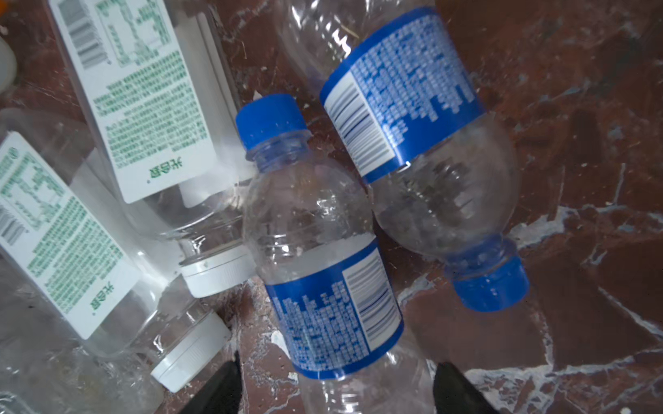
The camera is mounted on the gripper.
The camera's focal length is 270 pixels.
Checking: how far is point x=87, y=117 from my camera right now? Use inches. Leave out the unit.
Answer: 5.3
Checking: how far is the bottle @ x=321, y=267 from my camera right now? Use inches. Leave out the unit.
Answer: 4.2
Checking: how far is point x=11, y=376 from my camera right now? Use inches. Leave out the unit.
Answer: 5.3
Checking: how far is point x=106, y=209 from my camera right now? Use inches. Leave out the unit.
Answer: 5.4
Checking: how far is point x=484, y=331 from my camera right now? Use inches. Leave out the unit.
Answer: 6.2
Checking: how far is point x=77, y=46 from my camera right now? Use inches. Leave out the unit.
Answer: 5.1
